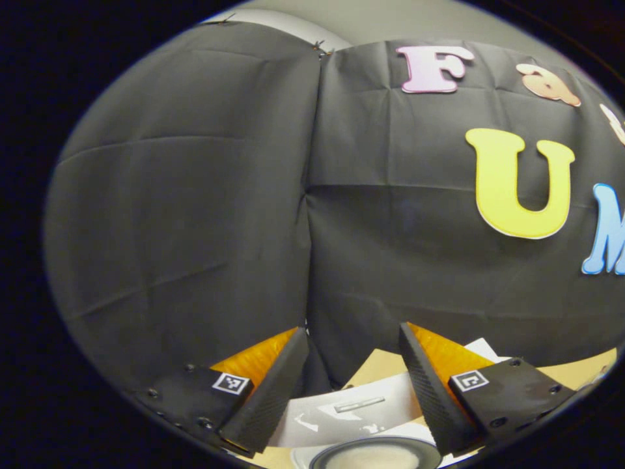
Operator: What's farther from the viewpoint: point (290,306) or point (236,172)?
Robot: Point (290,306).
Operator: At what distance from the camera does point (250,272) appear, in millimetres?
Robot: About 580 mm.
Operator: What's farther from the viewpoint: point (484,271) or point (393,354)?
Robot: Point (393,354).
